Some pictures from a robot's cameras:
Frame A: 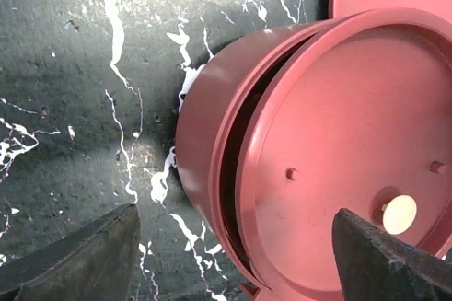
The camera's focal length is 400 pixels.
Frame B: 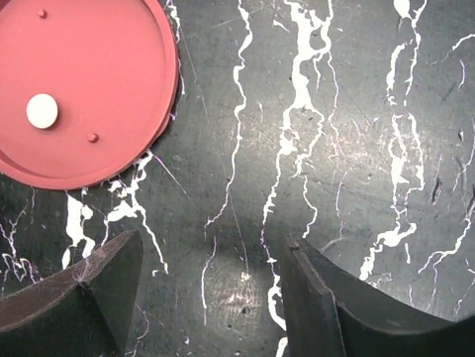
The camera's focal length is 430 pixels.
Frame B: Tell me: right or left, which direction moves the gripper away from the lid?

Right

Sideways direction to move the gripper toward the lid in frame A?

Right

